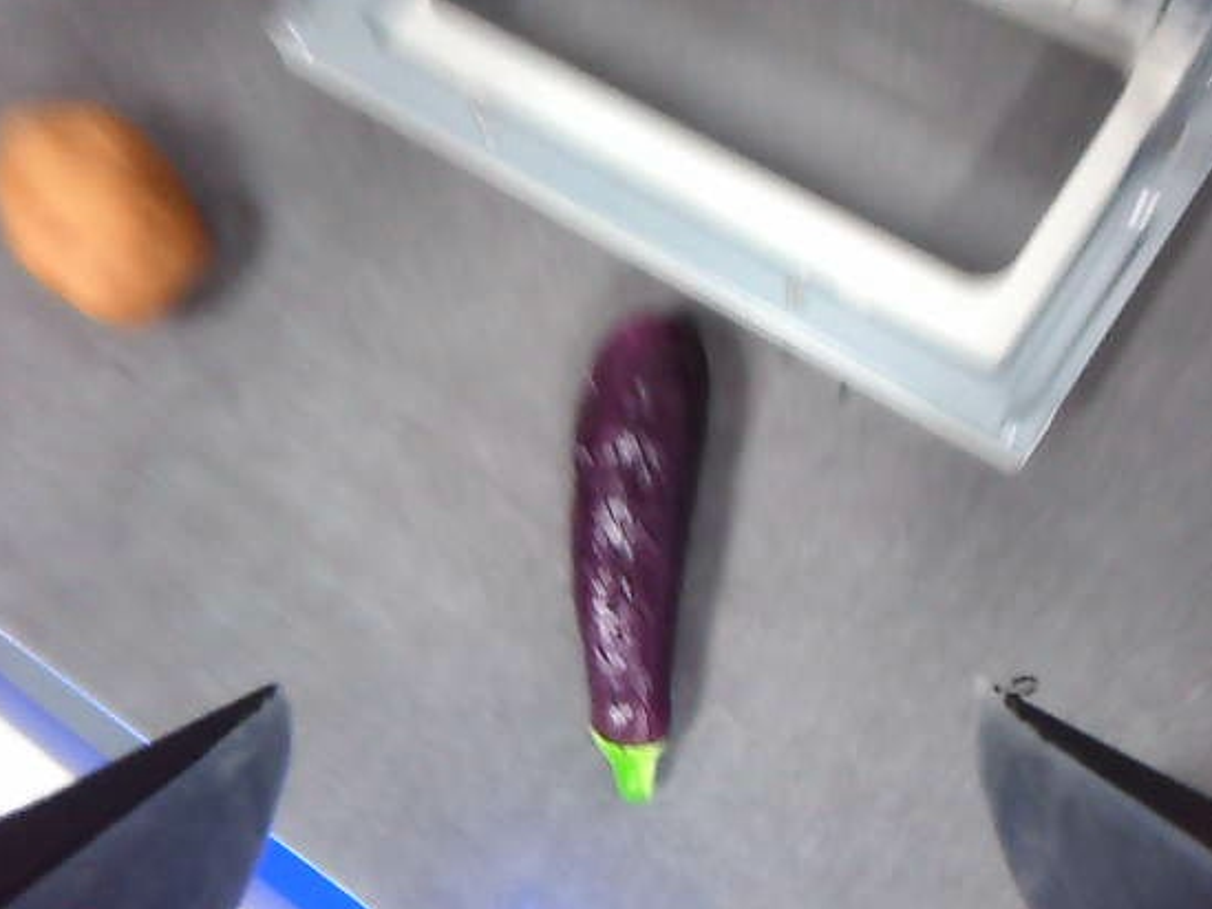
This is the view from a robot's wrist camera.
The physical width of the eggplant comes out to 3.7 cm.
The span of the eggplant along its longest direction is 14.9 cm.
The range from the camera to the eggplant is 32.0 cm.
